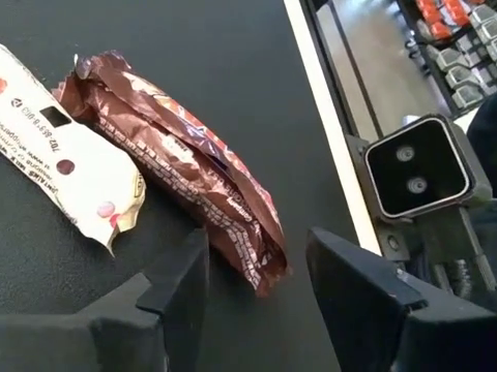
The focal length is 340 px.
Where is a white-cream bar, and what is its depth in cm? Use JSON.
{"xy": [26, 115], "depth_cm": 8.8}
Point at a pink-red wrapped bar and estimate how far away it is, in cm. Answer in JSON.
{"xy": [192, 155], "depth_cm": 10.1}
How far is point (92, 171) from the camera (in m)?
0.092
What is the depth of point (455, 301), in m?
0.061
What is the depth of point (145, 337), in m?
0.052
